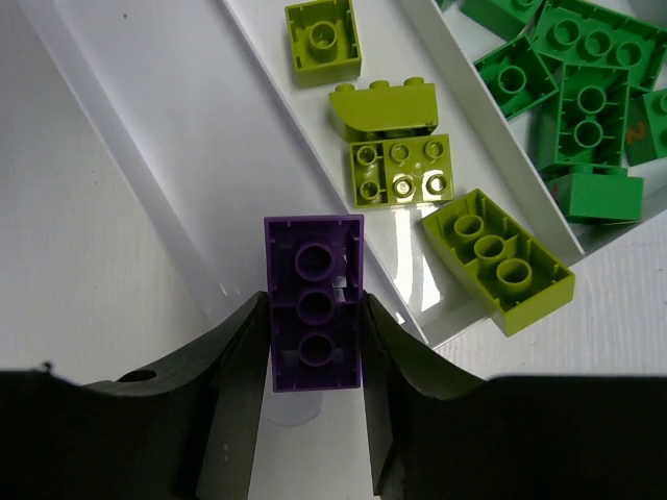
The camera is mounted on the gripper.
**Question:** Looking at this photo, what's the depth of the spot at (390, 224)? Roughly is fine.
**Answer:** It's roughly 212 mm from the lens.

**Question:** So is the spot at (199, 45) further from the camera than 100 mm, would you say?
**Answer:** Yep

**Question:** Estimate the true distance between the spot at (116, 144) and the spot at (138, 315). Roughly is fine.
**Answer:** Around 89 mm.

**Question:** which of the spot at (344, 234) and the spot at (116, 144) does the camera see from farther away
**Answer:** The farther one is the spot at (116, 144).

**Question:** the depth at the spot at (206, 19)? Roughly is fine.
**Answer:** I'd say 213 mm.

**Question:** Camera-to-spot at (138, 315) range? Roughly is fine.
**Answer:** Looks like 219 mm.

